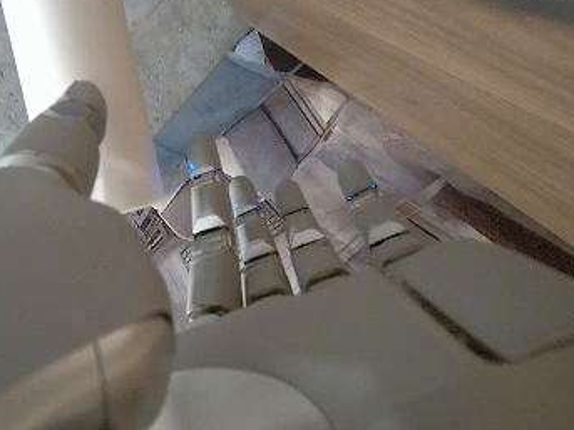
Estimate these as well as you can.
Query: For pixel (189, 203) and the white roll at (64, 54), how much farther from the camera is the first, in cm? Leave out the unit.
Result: 60.8
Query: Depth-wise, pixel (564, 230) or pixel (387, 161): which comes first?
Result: pixel (564, 230)
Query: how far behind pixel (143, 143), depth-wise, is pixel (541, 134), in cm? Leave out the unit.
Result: 18.6
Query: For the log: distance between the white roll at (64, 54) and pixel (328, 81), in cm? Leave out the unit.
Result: 58.9
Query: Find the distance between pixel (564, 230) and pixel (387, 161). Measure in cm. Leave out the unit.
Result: 21.9
